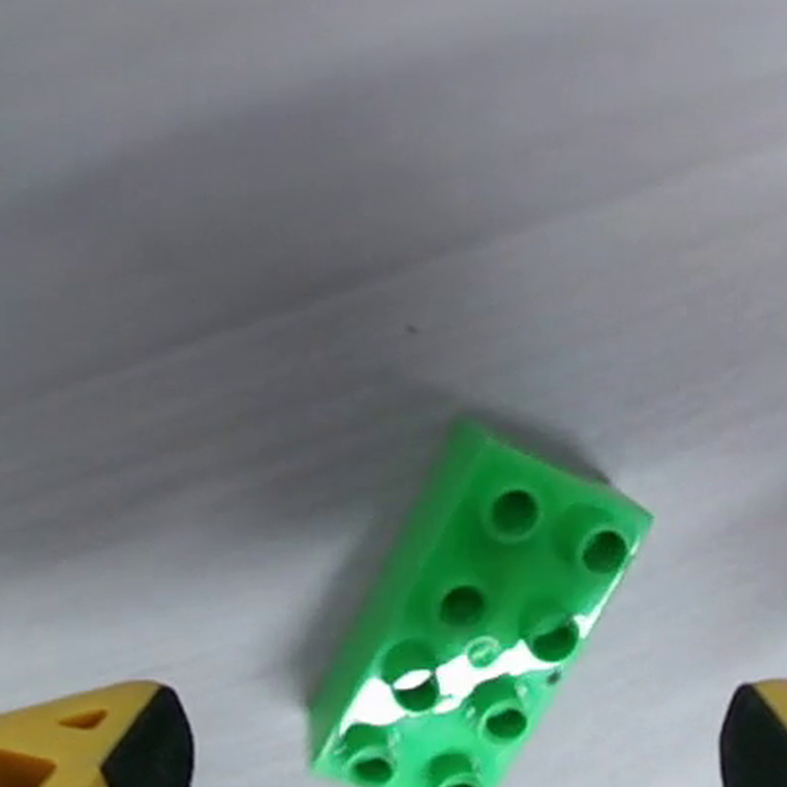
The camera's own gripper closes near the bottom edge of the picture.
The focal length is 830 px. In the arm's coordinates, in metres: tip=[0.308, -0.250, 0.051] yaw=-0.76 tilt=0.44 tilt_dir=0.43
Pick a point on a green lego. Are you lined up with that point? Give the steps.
Green lego: at (511, 558)
Where the gripper would land: (414, 663)
Gap right in the image ≈ 0.014 m
Gap up in the image ≈ 0.016 m
Image right, in the arm's axes = (cos(yaw), sin(yaw)) = (cos(-0.76), sin(-0.76)) = (0.725, -0.689)
Image up, in the arm's axes = (-sin(yaw), cos(yaw)) = (0.689, 0.725)
Move = gap right · image right + gap up · image up = 0.014 · (0.725, -0.689) + 0.016 · (0.689, 0.725) = (0.021, 0.002) m
New position = tip + move = (0.308, -0.250) + (0.021, 0.002) = (0.329, -0.248) m
Distance to move = √(0.021² + 0.002²) = 0.021 m
Lined up (within 0.02 m)? 0.021 ≥ 0.02, so no
